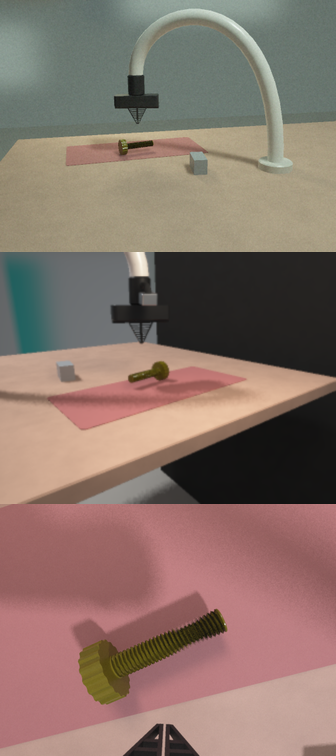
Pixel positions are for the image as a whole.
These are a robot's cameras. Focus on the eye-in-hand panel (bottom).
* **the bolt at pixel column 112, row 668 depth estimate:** 159 millimetres.
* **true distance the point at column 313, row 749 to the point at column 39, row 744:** 272 millimetres.
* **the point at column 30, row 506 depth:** 167 millimetres.
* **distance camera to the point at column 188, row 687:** 197 millimetres.
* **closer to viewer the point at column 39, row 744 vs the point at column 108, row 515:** The point at column 108, row 515.
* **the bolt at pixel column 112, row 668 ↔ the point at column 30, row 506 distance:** 142 millimetres.
